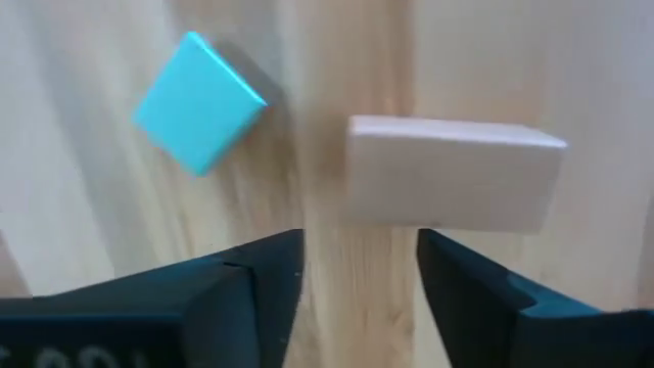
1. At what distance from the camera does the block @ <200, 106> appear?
10.3 centimetres.
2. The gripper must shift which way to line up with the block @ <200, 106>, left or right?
Left.
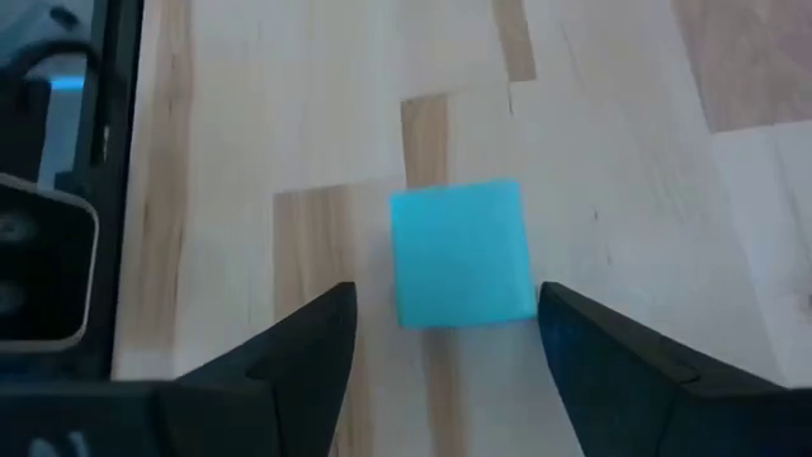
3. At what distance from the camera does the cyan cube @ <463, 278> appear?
8.8 centimetres.
